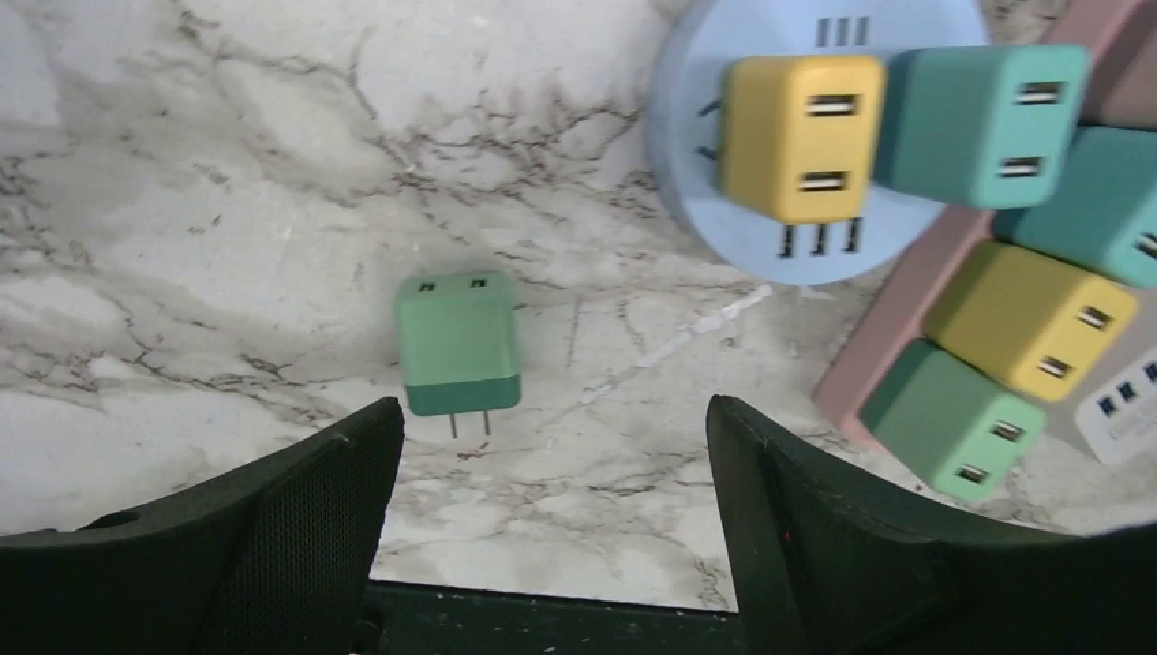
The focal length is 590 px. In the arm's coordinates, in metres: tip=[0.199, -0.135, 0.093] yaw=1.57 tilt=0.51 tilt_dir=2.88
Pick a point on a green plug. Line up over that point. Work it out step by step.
Green plug: at (452, 307)
Where the gripper would land: (531, 299)
Error right in the image ≈ -0.028 m
Error up in the image ≈ 0.007 m
Image right, in the arm's axes = (cos(yaw), sin(yaw)) = (cos(1.57), sin(1.57)) = (0.001, 1.000)
Image up, in the arm's axes = (-sin(yaw), cos(yaw)) = (-1.000, 0.001)
Move = error right × image right + error up × image up = -0.028 × (0.001, 1.000) + 0.007 × (-1.000, 0.001) = (-0.007, -0.028) m
New position = tip + move = (0.199, -0.135) + (-0.007, -0.028) = (0.192, -0.163) m
Distance to move = √((-0.007)² + (-0.028)²) = 0.029 m
Lined up before moving (within 0.02 m)? 0.029 ≥ 0.02, so no
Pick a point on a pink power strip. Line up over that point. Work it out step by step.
Pink power strip: at (865, 369)
Where the gripper would land: (531, 299)
Error right in the image ≈ 0.131 m
Error up in the image ≈ -0.028 m
Image right, in the arm's axes = (cos(yaw), sin(yaw)) = (cos(1.57), sin(1.57)) = (0.001, 1.000)
Image up, in the arm's axes = (-sin(yaw), cos(yaw)) = (-1.000, 0.001)
Move = error right × image right + error up × image up = 0.131 × (0.001, 1.000) + (-0.028) × (-1.000, 0.001) = (0.028, 0.131) m
New position = tip + move = (0.199, -0.135) + (0.028, 0.131) = (0.227, -0.004) m
Distance to move = √(0.028² + 0.131²) = 0.134 m
Lined up before moving (within 0.02 m)? 0.134 ≥ 0.02, so no
